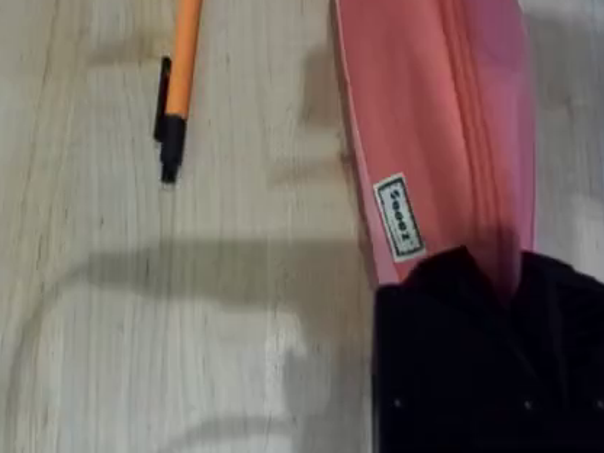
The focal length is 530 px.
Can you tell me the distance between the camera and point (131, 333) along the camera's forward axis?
258mm

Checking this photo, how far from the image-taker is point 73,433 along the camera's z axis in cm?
25.1

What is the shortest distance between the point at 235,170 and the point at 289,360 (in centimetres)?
9.8

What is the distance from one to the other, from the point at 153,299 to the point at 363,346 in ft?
0.339

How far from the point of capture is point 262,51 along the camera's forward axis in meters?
0.281

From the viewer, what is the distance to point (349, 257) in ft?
0.870

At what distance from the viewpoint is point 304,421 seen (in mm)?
253

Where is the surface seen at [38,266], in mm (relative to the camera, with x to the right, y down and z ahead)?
(-122, 19, 263)

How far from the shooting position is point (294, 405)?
0.254m

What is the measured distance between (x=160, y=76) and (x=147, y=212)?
70 mm

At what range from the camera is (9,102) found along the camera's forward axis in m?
0.275

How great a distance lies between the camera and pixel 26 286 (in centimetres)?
26.1

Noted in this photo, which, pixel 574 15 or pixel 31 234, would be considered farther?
pixel 574 15

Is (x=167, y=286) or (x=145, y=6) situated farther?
(x=145, y=6)

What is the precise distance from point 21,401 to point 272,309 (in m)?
0.117

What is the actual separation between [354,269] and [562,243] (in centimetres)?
11.3

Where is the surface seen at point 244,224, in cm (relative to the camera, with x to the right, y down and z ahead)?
(-2.8, -0.1, 26.7)

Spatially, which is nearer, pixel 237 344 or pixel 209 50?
pixel 237 344

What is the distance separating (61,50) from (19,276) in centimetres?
11.3

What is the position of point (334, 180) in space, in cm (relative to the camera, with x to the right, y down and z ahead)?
(1.7, -2.3, 27.1)

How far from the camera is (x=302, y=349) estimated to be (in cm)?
25.8
